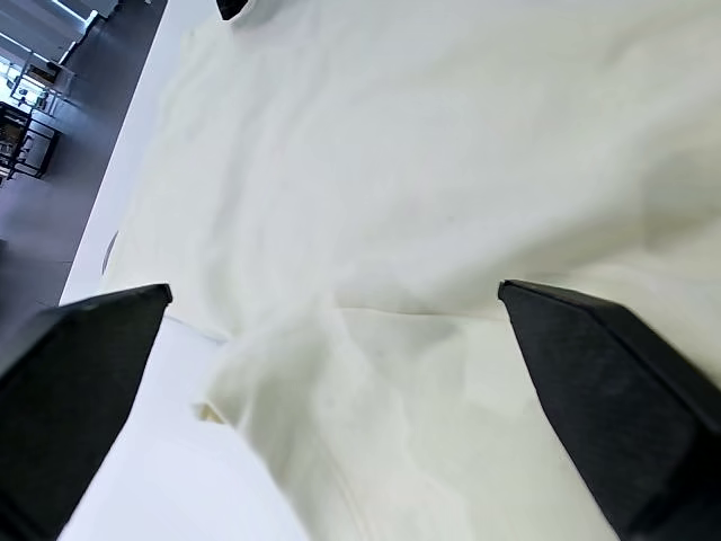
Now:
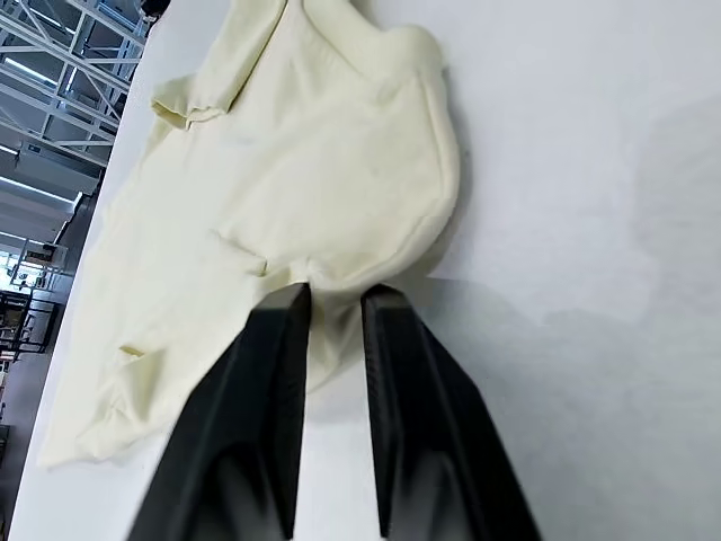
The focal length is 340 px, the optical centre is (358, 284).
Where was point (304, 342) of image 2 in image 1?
on the gripper
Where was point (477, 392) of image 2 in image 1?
on the gripper
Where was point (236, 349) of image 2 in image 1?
on the gripper
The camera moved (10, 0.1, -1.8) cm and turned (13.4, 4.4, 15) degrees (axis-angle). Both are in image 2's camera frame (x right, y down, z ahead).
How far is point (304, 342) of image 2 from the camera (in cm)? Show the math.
Match in image 1: it moves with the camera, so can't triangulate
Estimated depth: about 8.0 cm
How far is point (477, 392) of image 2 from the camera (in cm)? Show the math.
Match in image 1: it moves with the camera, so can't triangulate
Estimated depth: about 6.0 cm
